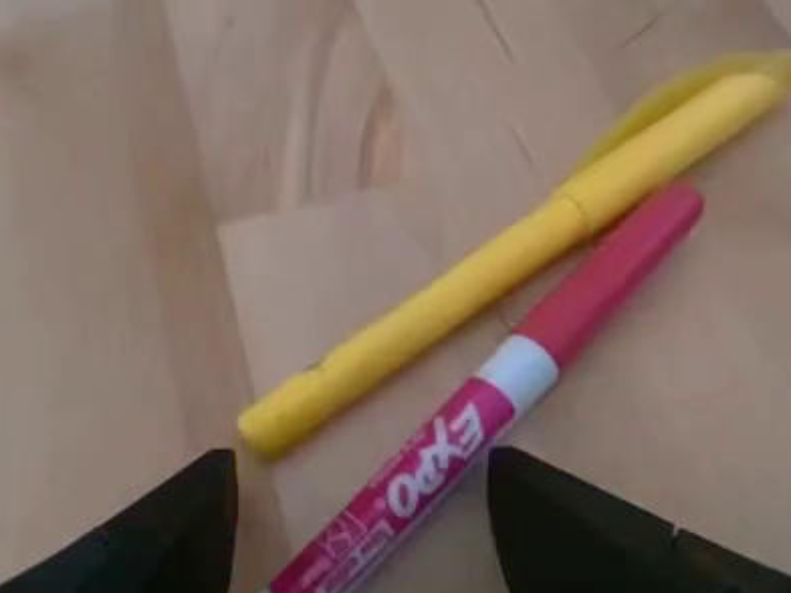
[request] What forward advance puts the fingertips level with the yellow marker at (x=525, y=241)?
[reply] About 2.8 centimetres
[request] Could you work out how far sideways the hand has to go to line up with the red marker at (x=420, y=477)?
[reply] Right 0.8 centimetres
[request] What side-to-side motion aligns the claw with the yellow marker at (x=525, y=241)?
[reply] Right 3.1 centimetres
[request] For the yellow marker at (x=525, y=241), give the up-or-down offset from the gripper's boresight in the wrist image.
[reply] Up 3.6 centimetres
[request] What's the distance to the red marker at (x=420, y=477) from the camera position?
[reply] About 10.6 centimetres
